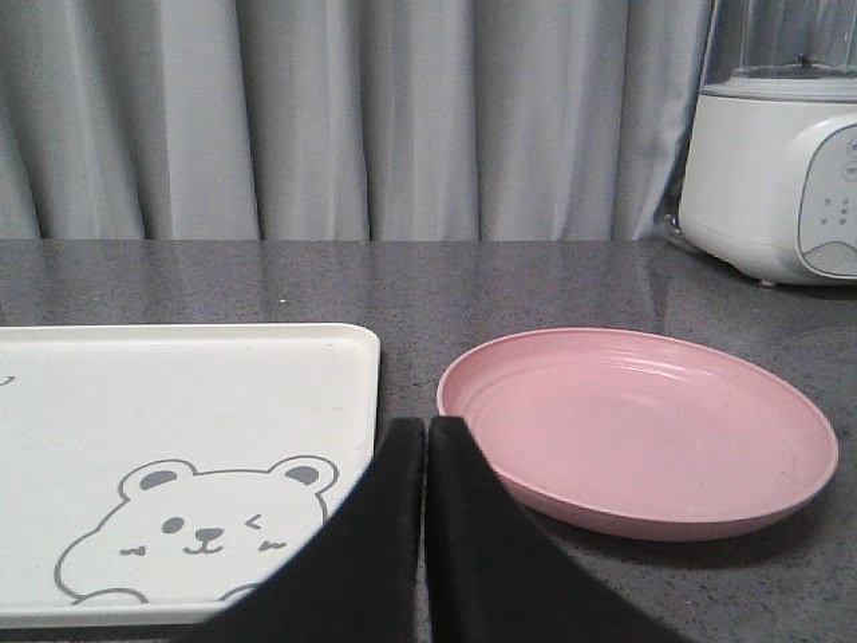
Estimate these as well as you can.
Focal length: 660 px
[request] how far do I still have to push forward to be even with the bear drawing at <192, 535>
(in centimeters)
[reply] 13.4 cm or so.
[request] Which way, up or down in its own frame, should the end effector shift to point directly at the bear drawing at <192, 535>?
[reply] You'd move down.
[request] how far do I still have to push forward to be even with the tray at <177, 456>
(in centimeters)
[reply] 19.4 cm or so.
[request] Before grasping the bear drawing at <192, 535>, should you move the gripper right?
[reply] no
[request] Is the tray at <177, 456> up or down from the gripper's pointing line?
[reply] Shift down.
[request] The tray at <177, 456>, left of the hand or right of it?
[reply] Looks like left.
